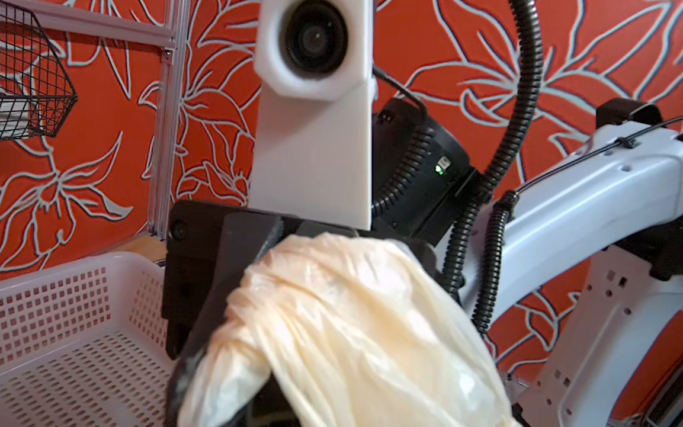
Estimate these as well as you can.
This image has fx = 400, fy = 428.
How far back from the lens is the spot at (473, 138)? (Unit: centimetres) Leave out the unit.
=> 70.9
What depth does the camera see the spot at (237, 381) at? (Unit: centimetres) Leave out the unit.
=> 7.2
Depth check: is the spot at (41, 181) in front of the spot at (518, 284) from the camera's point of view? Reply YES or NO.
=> NO
